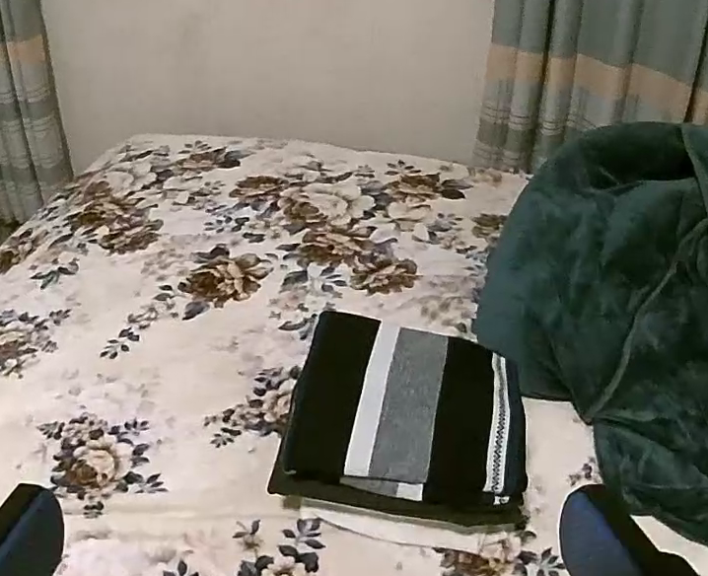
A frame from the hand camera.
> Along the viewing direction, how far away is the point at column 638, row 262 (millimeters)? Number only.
834
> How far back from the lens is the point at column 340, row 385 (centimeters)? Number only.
62.5
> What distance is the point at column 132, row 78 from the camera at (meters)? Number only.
1.601
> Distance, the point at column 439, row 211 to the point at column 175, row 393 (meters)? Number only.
0.625
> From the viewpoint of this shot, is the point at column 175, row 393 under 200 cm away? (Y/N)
Y.
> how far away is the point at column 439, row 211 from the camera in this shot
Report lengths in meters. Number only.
1.161
